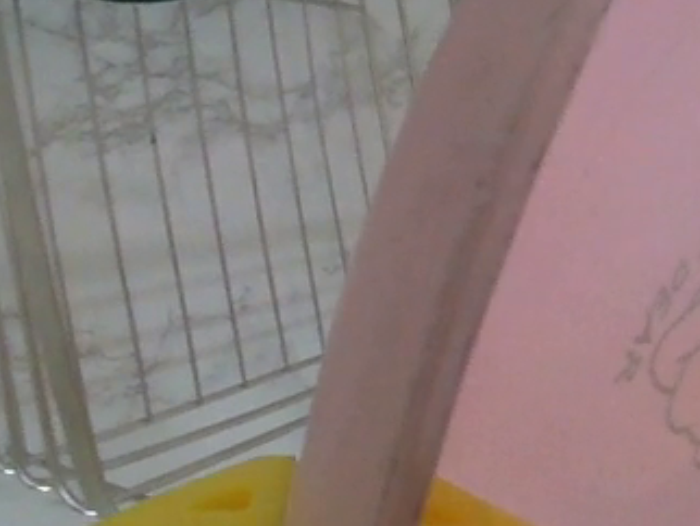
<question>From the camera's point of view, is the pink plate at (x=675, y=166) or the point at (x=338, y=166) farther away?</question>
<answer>Depth comparison of the point at (x=338, y=166) and the pink plate at (x=675, y=166): the farther is the point at (x=338, y=166).</answer>
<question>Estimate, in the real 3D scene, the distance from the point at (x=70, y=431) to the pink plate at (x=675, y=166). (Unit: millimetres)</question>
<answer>The pink plate at (x=675, y=166) lies at a distance from the point at (x=70, y=431) of about 180 mm.</answer>
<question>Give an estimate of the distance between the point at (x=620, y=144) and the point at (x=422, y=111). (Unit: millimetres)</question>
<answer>Straight-line distance, the point at (x=620, y=144) to the point at (x=422, y=111): 55 mm.</answer>
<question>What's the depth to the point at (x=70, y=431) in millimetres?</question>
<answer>From the lens, the point at (x=70, y=431) is about 236 mm away.</answer>
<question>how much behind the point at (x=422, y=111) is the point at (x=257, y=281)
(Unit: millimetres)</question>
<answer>The range offset of the point at (x=257, y=281) beyond the point at (x=422, y=111) is 386 mm.</answer>
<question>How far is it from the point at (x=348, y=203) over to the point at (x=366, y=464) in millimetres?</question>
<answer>The real-world distance between the point at (x=348, y=203) and the point at (x=366, y=464) is approximately 465 mm.</answer>
